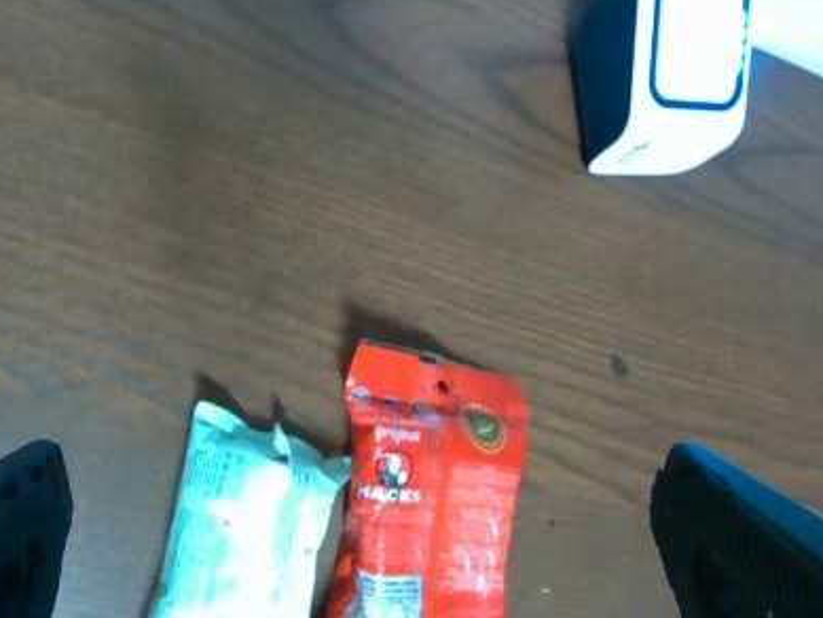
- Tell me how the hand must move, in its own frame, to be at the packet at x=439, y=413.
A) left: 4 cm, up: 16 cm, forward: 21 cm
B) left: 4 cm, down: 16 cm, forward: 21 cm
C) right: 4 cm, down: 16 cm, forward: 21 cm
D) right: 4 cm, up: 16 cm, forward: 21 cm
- C
